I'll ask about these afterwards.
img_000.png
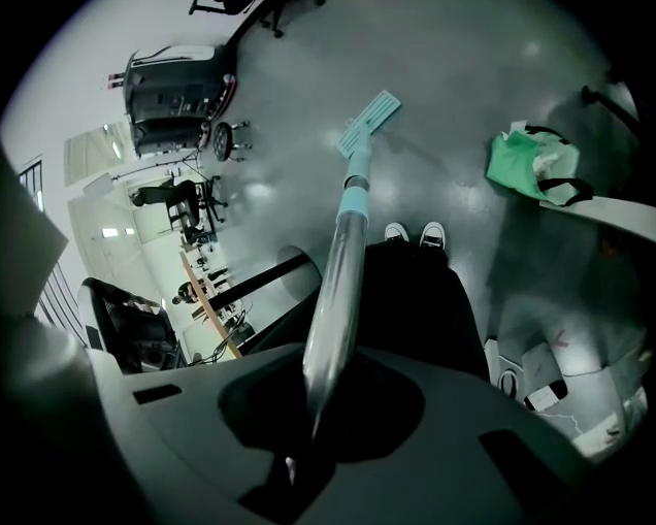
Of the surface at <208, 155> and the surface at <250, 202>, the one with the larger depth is the surface at <208, 155>.
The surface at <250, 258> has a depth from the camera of 1.85 m.
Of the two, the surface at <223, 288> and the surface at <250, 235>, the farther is the surface at <223, 288>.
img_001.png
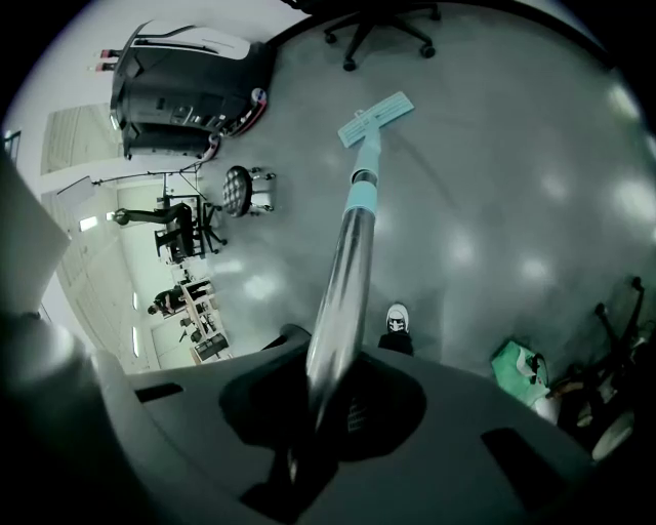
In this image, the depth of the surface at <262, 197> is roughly 1.02 m.
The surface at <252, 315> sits 1.68 m from the camera.
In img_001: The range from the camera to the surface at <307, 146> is 0.73 m.
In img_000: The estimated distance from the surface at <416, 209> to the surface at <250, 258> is 1.86 m.
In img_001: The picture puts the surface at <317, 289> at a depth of 0.96 m.
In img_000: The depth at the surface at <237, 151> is 1.19 m.
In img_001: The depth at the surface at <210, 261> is 2.09 m.
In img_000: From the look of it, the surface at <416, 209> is 0.60 m from the camera.
